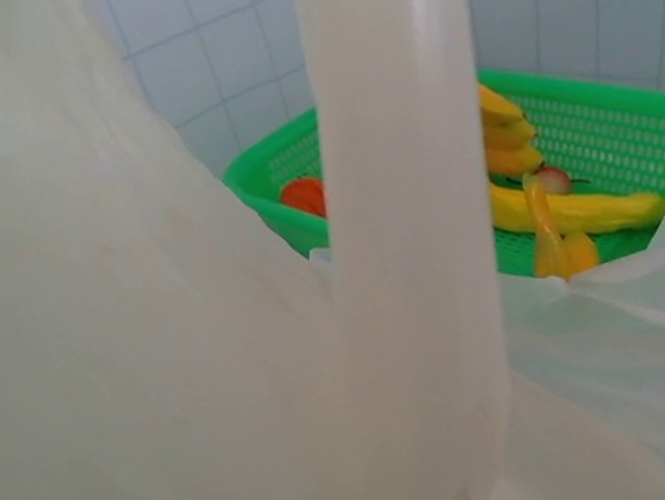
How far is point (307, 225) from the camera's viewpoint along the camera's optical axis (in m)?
0.450

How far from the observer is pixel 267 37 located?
66.2 centimetres

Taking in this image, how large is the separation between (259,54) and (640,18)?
401 millimetres

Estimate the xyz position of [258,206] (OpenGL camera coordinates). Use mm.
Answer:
(-57, 33, -490)

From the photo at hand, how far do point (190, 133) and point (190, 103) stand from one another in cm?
2.9

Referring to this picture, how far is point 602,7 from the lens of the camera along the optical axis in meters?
0.644

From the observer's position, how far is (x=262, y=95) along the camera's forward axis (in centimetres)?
67.5

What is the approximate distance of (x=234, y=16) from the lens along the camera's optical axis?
0.629 m

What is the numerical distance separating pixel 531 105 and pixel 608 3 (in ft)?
0.647

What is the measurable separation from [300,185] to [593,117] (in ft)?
0.841

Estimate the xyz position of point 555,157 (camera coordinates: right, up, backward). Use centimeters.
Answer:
(20.2, 8.4, -54.6)

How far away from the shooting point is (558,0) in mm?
675

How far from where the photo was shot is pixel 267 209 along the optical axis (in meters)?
0.482

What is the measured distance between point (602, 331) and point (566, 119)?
0.269 meters

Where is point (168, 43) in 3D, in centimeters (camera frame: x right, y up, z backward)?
(-14.9, 18.9, -58.8)

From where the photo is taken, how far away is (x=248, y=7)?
25.03 inches

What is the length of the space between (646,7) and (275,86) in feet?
1.306

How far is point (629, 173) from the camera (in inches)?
19.73
